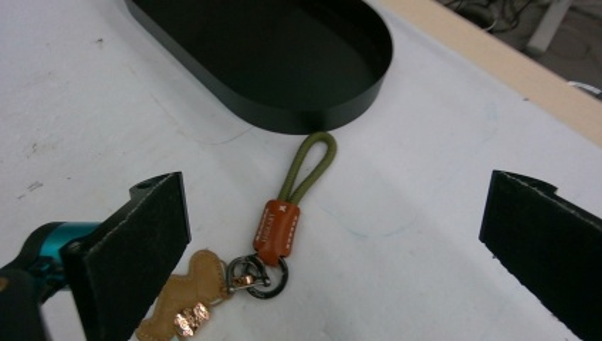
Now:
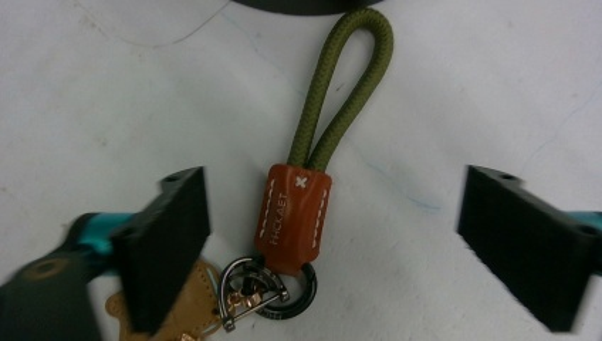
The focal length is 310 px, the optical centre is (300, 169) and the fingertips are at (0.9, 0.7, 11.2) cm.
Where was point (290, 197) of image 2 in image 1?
[276, 216]
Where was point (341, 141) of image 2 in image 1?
[307, 192]
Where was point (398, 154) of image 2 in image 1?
[341, 204]
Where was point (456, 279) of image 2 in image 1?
[380, 282]
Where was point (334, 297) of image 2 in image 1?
[299, 289]
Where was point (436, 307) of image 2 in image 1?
[368, 301]
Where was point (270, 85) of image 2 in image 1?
[270, 166]
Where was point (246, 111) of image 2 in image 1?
[256, 177]
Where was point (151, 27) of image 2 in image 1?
[211, 135]
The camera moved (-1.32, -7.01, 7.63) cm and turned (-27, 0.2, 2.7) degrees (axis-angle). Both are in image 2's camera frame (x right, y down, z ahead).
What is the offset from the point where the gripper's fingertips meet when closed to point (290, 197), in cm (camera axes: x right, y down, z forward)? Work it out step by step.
Same point in image 1: (276, 216)
Lens distortion: small
Corrected for the turn = (276, 216) rotated by (27, -0.2, -2.7) degrees = (273, 67)
Disparity in y = 67 - 197 = -130 px
Pixels from centre = 67 - 169 = -102 px
Depth = (focal length × move down - pixels from centre × move ahead) / disparity = (310 × (-7.01) - (-102) × 7.63) / (-130) = (-2173.1 - (-778.26)) / (-130) = -1394.84 / (-130) = 10.7 cm
Right of the camera = (x - centre x) × depth / focal length = (290 - 300) × 10.7 / 310 = -0.3 cm
Down from the camera = (y - centre y) × depth / focal length = (197 - 169) × 10.7 / 310 = 1.0 cm
From the fingertips = (right, down, depth) - fingertips = (-0.3, 1.0, 10.7) - (0.9, 0.7, 11.2) = (-1.2, 0.3, -0.5) cm
Is that point where the fingertips would close? yes
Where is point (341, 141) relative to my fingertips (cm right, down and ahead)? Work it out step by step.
Same point in image 1: (307, 192)
Lens distortion: small
Corrected for the turn = (307, 192) rotated by (27, -0.2, -2.7) degrees = (304, 39)
Disparity in y = 39 - 141 = -102 px
Pixels from centre = 39 - 169 = -130 px
Depth = (focal length × move down - pixels from centre × move ahead) / disparity = (310 × (-7.01) - (-130) × 7.63) / (-102) = (-2173.1 - (-991.9)) / (-102) = -1181.2 / (-102) = 11.6 cm
Right of the camera = (x - centre x) × depth / focal length = (341 - 300) × 11.6 / 310 = 1.5 cm
Down from the camera = (y - centre y) × depth / focal length = (141 - 169) × 11.6 / 310 = -1.0 cm
From the fingertips = (right, down, depth) - fingertips = (1.5, -1.0, 11.6) - (0.9, 0.7, 11.2) = (0.6, -1.7, 0.4) cm
Is that point where the fingertips would close? maybe
